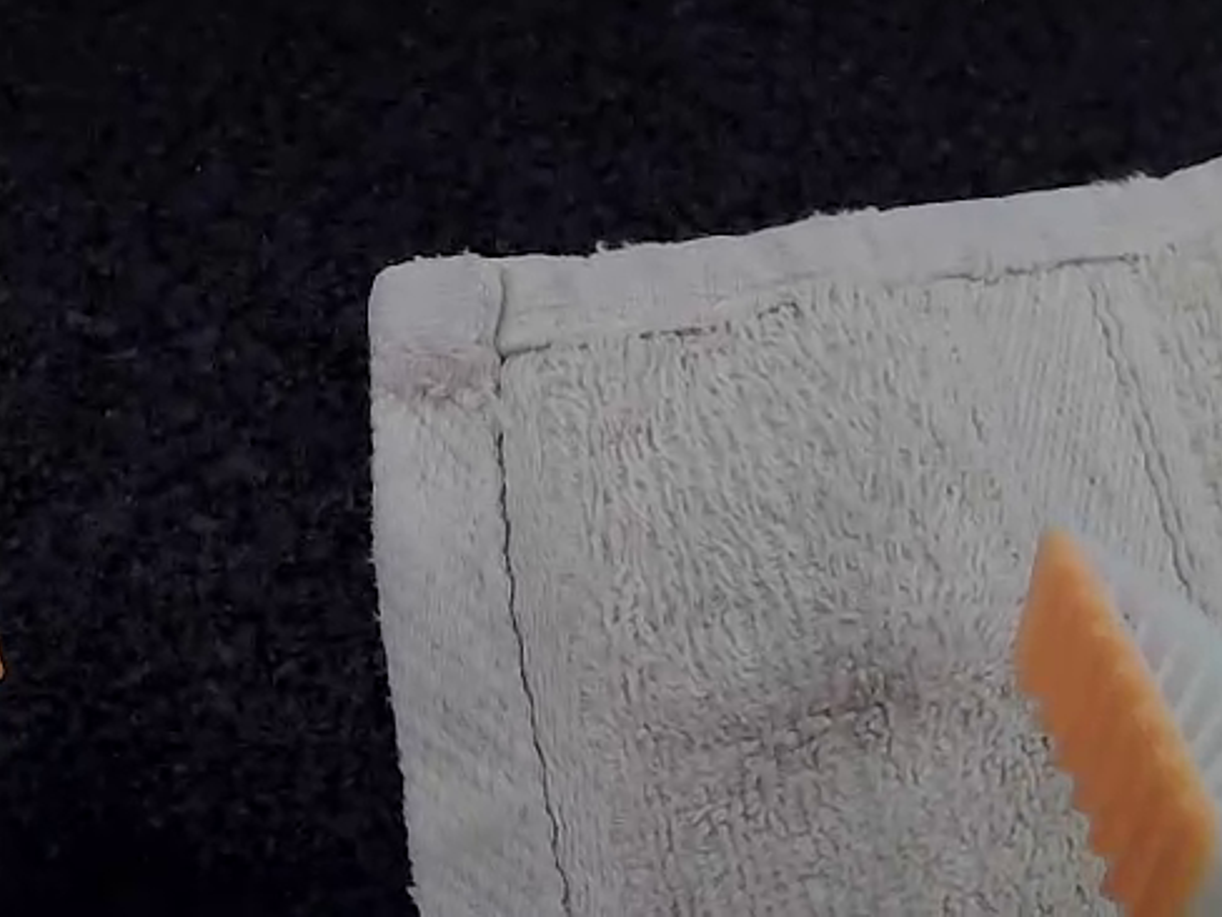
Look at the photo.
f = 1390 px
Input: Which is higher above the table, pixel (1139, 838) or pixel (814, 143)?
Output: pixel (1139, 838)
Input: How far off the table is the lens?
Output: approx. 12.9 cm
